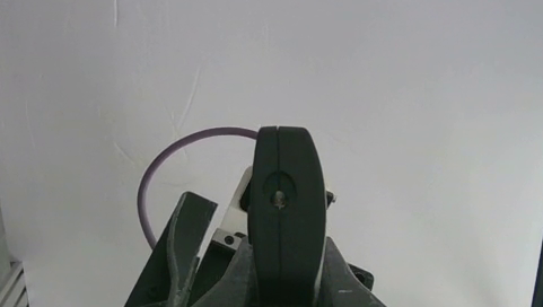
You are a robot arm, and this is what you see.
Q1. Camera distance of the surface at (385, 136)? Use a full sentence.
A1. The camera is separated from the surface at (385, 136) by 31.6 inches.

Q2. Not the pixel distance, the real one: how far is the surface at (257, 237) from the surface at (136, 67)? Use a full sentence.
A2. Between the surface at (257, 237) and the surface at (136, 67), the distance is 26.0 inches.

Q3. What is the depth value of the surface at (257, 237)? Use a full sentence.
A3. The range from the camera to the surface at (257, 237) is 3.5 inches.

